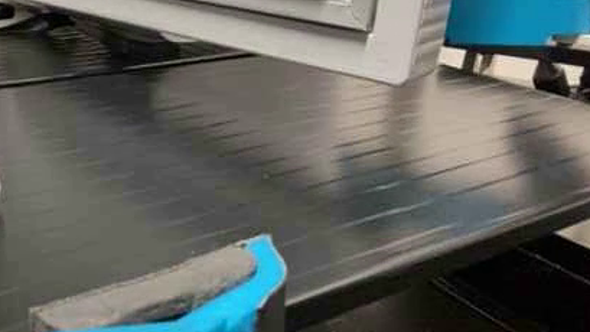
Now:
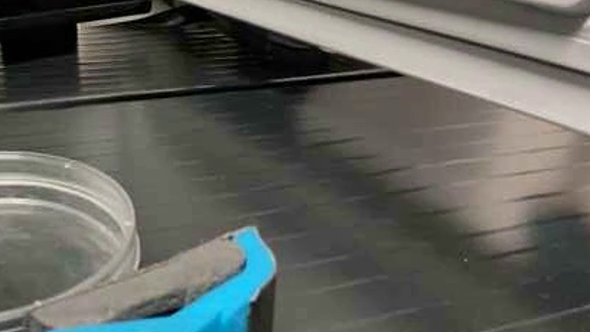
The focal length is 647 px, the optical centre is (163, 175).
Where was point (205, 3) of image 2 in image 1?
[58, 2]
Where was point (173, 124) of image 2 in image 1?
[34, 104]
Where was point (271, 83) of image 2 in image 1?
[127, 69]
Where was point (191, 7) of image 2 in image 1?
[51, 12]
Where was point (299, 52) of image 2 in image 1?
[152, 45]
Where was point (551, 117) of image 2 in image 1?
[320, 64]
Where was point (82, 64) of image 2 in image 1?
out of view
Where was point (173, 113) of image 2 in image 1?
[34, 96]
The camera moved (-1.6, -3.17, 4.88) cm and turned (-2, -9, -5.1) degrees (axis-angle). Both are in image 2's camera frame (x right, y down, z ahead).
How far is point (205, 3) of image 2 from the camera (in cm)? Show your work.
In image 1: (58, 2)
Lens distortion: small
Corrected for the turn = (58, 2) rotated by (2, 9, 5.1) degrees = (177, -25)
Shift in x = 177 − 205 = -28 px
Pixels from centre = 177 − 163 = 14 px
Depth = (focal length × move right − pixels from centre × move ahead) / shift = (647 × (-1.6) − 14 × 4.88) / (-28) = (-1035.2 − 68.32) / (-28) = -1103.52 / (-28) = 39.4 cm
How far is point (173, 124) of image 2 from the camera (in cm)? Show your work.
In image 1: (34, 104)
Lens distortion: small
Corrected for the turn = (34, 104) rotated by (2, 9, 5.1) degrees = (144, 76)
Shift in y = 76 − 124 = -48 px
Pixels from centre = 76 − 175 = -99 px
Depth = (focal length × move down − pixels from centre × move ahead) / shift = (647 × (-3.17) − (-99) × 4.88) / (-48) = (-2050.99 − (-483.12)) / (-48) = -1567.87 / (-48) = 32.7 cm
